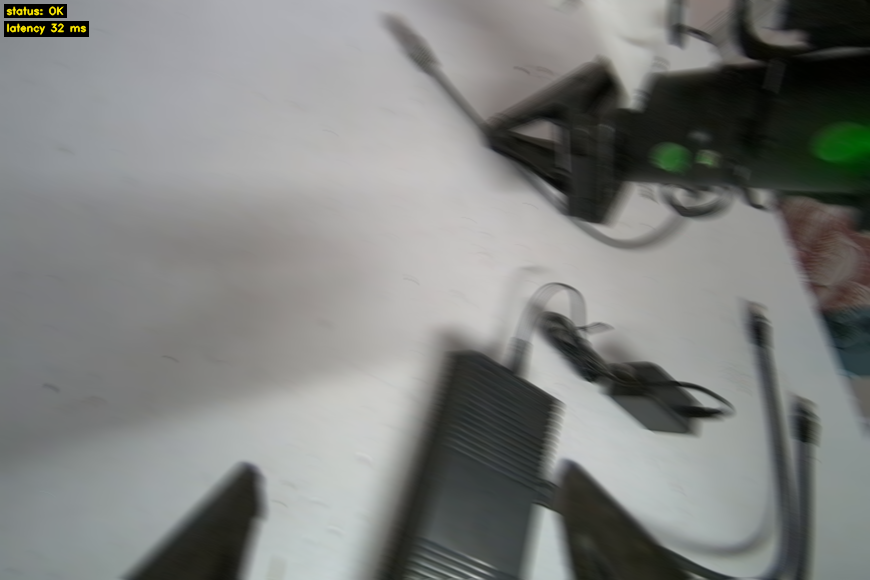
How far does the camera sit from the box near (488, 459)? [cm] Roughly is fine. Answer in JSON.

{"value_cm": 19}

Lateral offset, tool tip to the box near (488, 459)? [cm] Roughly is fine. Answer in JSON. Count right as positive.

{"right_cm": 5}

